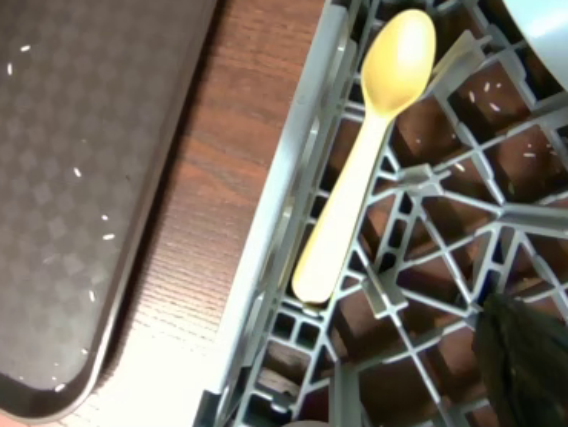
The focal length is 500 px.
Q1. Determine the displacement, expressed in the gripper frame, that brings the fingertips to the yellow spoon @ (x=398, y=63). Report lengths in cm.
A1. right 8.8 cm, then up 1.1 cm, then forward 17.6 cm

